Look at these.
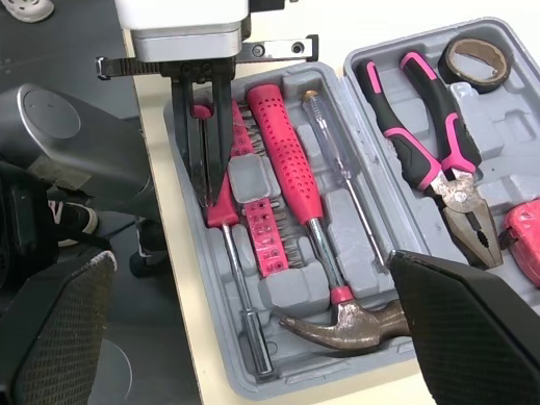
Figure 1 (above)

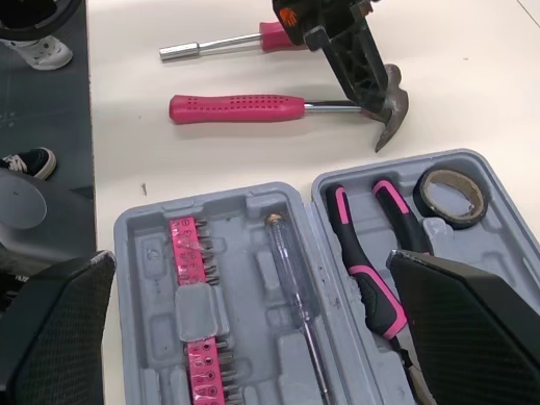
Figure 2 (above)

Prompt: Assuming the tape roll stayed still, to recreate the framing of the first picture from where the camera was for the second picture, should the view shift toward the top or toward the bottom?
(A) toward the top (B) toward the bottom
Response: B

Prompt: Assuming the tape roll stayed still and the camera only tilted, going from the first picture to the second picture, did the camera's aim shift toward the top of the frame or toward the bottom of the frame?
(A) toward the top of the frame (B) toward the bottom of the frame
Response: A

